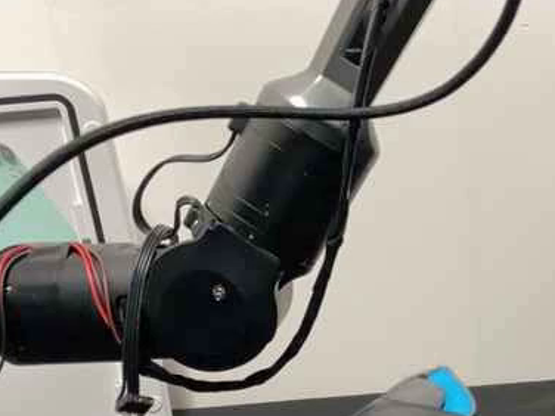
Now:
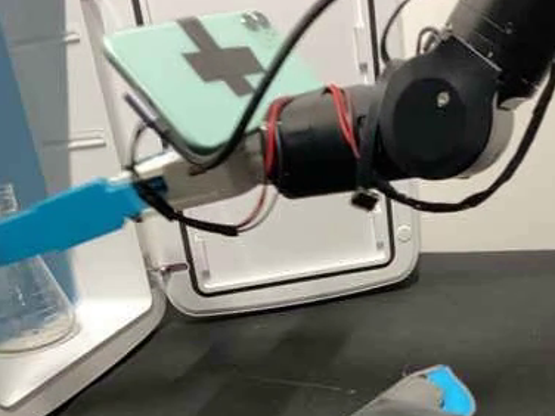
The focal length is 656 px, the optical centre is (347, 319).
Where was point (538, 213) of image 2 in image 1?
[303, 363]
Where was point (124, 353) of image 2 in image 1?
out of view
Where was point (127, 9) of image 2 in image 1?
out of view
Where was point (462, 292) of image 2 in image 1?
out of view
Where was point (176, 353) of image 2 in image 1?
out of view
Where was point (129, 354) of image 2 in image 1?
out of view
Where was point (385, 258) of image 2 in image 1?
out of view
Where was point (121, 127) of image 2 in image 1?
out of view
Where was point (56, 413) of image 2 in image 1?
out of view
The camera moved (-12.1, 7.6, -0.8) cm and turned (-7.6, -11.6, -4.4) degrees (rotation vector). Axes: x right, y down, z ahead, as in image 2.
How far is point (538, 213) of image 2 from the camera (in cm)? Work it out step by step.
In image 1: (303, 363)
Lens distortion: small
Corrected for the turn = (303, 363) rotated by (7.6, 11.6, 4.4) degrees = (437, 277)
Shift in x = 437 - 538 = -101 px
Pixels from centre = 437 - 347 = 90 px
Depth = (focal length * move right - pixels from centre * move ahead) / shift = (656 * (-12.1) - 90 * (-0.8)) / (-101) = (-7937.6 - (-72)) / (-101) = -7865.6 / (-101) = 77.9 cm
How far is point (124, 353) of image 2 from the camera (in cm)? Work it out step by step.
In image 1: out of view, so can't triangulate
Depth: about 61.2 cm
